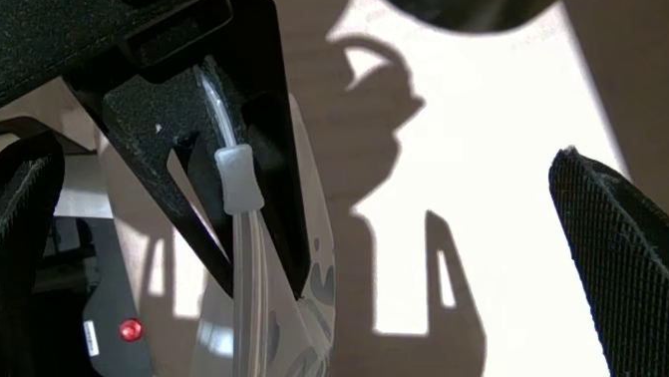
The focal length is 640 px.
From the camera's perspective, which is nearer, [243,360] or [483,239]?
[243,360]

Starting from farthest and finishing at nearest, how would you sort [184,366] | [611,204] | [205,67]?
1. [184,366]
2. [205,67]
3. [611,204]

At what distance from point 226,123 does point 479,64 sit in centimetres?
17.4

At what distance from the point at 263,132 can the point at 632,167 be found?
0.624 feet

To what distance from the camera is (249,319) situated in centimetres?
12.6

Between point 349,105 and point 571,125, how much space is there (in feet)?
0.30

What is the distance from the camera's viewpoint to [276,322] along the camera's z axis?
0.14 meters

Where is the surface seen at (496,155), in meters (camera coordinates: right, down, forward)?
(0.065, -0.014, 0.275)

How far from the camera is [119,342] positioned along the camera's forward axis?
752mm

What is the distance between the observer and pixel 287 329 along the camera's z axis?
0.491ft

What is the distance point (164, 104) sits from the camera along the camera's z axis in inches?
5.08

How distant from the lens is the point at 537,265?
0.875ft

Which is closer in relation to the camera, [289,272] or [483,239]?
[289,272]

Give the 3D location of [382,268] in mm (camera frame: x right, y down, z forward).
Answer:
(18, 32, 264)

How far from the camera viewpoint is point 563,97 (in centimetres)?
28.2

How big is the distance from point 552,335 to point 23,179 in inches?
8.64

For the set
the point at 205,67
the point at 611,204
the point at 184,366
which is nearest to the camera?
the point at 611,204

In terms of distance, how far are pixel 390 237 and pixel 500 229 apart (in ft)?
0.14

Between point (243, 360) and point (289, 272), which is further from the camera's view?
point (289, 272)

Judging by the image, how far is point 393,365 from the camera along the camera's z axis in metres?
0.26

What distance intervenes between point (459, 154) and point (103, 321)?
0.61m

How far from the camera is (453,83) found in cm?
28.1

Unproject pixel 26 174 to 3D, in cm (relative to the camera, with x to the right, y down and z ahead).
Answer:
(-5.0, -0.2, 9.8)
